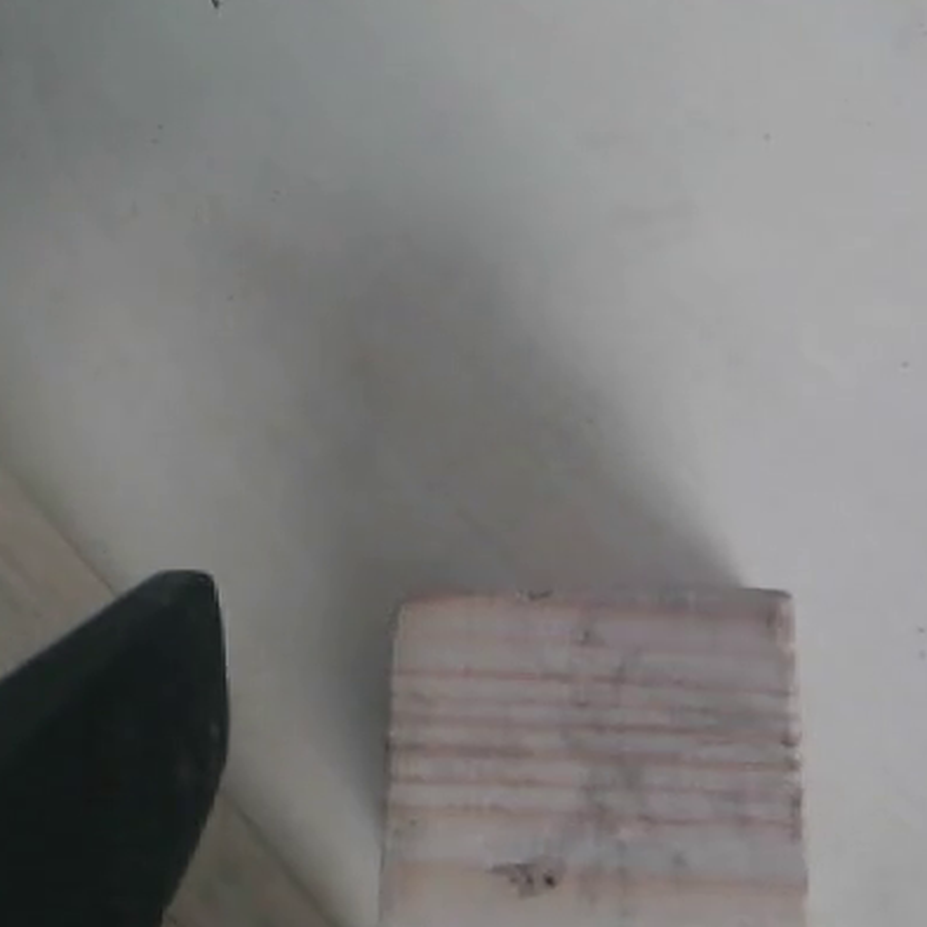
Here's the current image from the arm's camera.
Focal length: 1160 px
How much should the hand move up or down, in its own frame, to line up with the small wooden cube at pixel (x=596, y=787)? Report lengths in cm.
Move the gripper 2.6 cm down.

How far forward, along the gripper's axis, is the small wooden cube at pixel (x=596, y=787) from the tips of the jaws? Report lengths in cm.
The small wooden cube at pixel (x=596, y=787): 0.9 cm.

